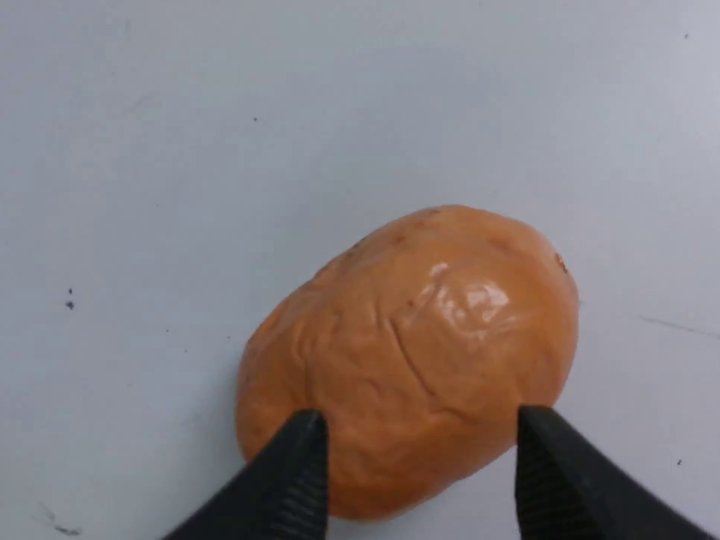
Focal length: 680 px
depth reading for the surface at [487, 508] (cm) = 20.4
farther from viewpoint the surface at [289, 351] vs the surface at [291, 189] = surface at [291, 189]
straight-line distance the surface at [323, 125] to the surface at [204, 193] (cm) = 4.5
the surface at [95, 456] camera distance (cm) = 23.0
measured depth of the surface at [323, 125] (cm) = 22.0
